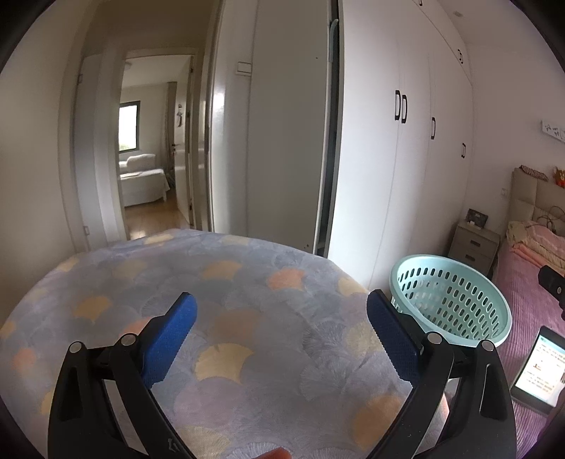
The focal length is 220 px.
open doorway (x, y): x=152, y=159
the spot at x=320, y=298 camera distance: 257 millimeters.
